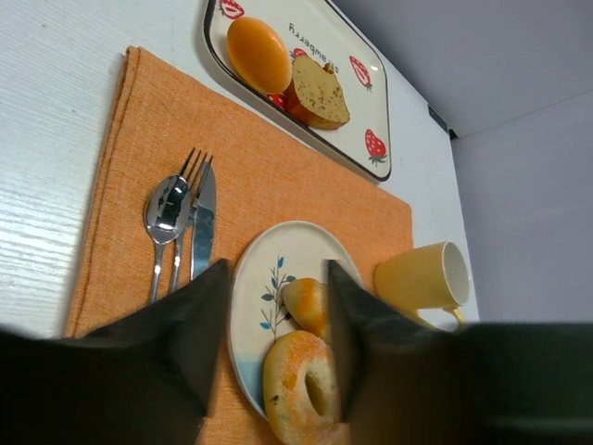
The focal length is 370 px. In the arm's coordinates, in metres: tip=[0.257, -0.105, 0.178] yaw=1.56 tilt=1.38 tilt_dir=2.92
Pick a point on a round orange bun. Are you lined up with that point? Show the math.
Round orange bun: at (258, 53)
Spot straight below the gripper: (118, 310)
Error right in the image ≈ 0.076 m
Error up in the image ≈ 0.270 m
Image right, in the arm's axes = (cos(yaw), sin(yaw)) = (cos(1.56), sin(1.56)) = (0.011, 1.000)
Image up, in the arm's axes = (-sin(yaw), cos(yaw)) = (-1.000, 0.011)
Move = error right × image right + error up × image up = 0.076 × (0.011, 1.000) + 0.270 × (-1.000, 0.011) = (-0.269, 0.079) m
Target = tip + move = (0.257, -0.105) + (-0.269, 0.079) = (-0.012, -0.026) m
Distance to move = √((-0.269)² + 0.079²) = 0.280 m
Lined up (within 0.02 m)? 0.280 ≥ 0.02, so no
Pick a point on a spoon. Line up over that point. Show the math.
Spoon: at (170, 203)
Spot straight below the gripper: (118, 310)
Error right in the image ≈ 0.016 m
Error up in the image ≈ 0.080 m
Image right, in the arm's axes = (cos(yaw), sin(yaw)) = (cos(1.56), sin(1.56)) = (0.011, 1.000)
Image up, in the arm's axes = (-sin(yaw), cos(yaw)) = (-1.000, 0.011)
Move = error right × image right + error up × image up = 0.016 × (0.011, 1.000) + 0.080 × (-1.000, 0.011) = (-0.080, 0.017) m
Target = tip + move = (0.257, -0.105) + (-0.080, 0.017) = (0.177, -0.088) m
Distance to move = √((-0.080)² + 0.017²) = 0.082 m
Lined up already (within 0.02 m)? 0.082 ≥ 0.02, so no
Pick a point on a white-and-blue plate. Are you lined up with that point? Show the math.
White-and-blue plate: at (293, 249)
Spot straight below the gripper: (118, 310)
Error right in the image ≈ 0.164 m
Error up in the image ≈ 0.084 m
Image right, in the arm's axes = (cos(yaw), sin(yaw)) = (cos(1.56), sin(1.56)) = (0.011, 1.000)
Image up, in the arm's axes = (-sin(yaw), cos(yaw)) = (-1.000, 0.011)
Move = error right × image right + error up × image up = 0.164 × (0.011, 1.000) + 0.084 × (-1.000, 0.011) = (-0.082, 0.165) m
Target = tip + move = (0.257, -0.105) + (-0.082, 0.165) = (0.175, 0.060) m
Distance to move = √((-0.082)² + 0.165²) = 0.184 m
Lined up (within 0.02 m)? 0.184 ≥ 0.02, so no
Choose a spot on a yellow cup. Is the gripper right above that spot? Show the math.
Yellow cup: at (424, 277)
Spot straight below the gripper: (118, 310)
Error right in the image ≈ 0.318 m
Error up in the image ≈ 0.071 m
Image right, in the arm's axes = (cos(yaw), sin(yaw)) = (cos(1.56), sin(1.56)) = (0.011, 1.000)
Image up, in the arm's axes = (-sin(yaw), cos(yaw)) = (-1.000, 0.011)
Move = error right × image right + error up × image up = 0.318 × (0.011, 1.000) + 0.071 × (-1.000, 0.011) = (-0.068, 0.319) m
Target = tip + move = (0.257, -0.105) + (-0.068, 0.319) = (0.189, 0.214) m
Distance to move = √((-0.068)² + 0.319²) = 0.326 m
Lined up (within 0.02 m)? 0.326 ≥ 0.02, so no
